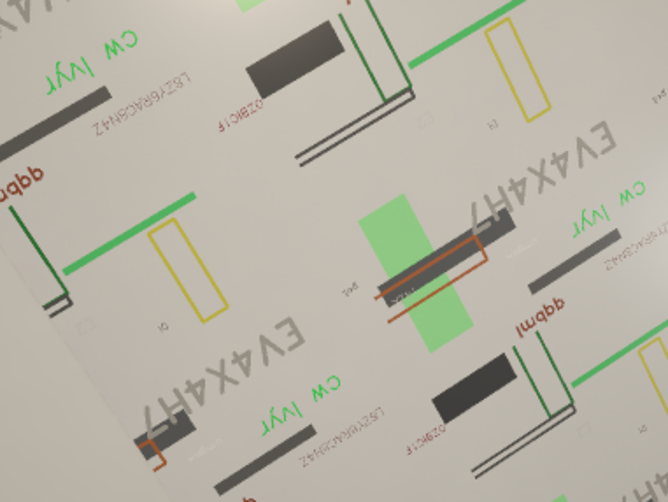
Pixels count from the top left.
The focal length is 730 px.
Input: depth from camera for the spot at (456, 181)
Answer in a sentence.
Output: Measured from the camera, the spot at (456, 181) is 21.0 centimeters away.
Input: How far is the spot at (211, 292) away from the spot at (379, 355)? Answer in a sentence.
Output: Going straight from the spot at (211, 292) to the spot at (379, 355) covers 5.2 centimeters.
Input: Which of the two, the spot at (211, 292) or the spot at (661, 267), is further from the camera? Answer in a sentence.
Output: Between the spot at (211, 292) and the spot at (661, 267), the greater distance from the camera belongs to the spot at (661, 267).
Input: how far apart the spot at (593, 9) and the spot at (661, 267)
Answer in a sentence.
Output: Measured point to point, the spot at (593, 9) and the spot at (661, 267) are 7.9 centimeters apart.
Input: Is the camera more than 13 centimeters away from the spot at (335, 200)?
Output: Yep
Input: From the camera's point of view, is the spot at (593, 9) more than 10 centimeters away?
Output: Yep
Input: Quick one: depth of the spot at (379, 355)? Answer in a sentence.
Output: The spot at (379, 355) appears at a camera distance of 21.0 centimeters.
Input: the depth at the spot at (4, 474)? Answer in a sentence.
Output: The depth of the spot at (4, 474) is 18.7 centimeters.
